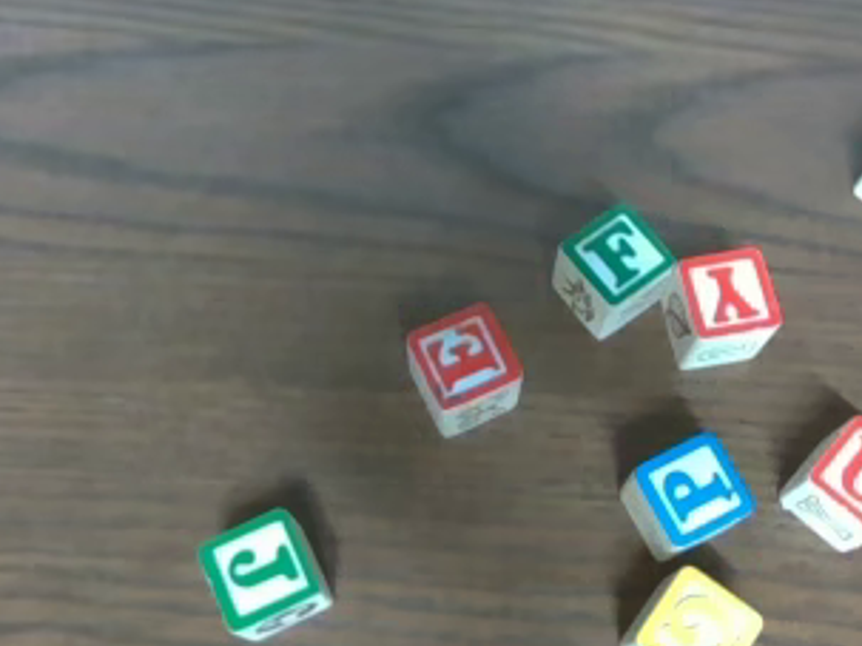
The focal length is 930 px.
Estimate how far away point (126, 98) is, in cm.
36.1
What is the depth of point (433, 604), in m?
0.313
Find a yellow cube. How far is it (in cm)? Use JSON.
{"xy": [689, 638], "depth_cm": 28.3}
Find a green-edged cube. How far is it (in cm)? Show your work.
Pixel: (613, 266)
Endpoints: (567, 300), (659, 239)
Size in the image = sqrt((659 - 567)^2 + (300 - 239)^2) = 110 px
True size: about 3.8 cm
Depth = focal length * true size / size in the image = 930 * 3.8 / 110 = 32.1 cm
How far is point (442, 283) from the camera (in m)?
0.344
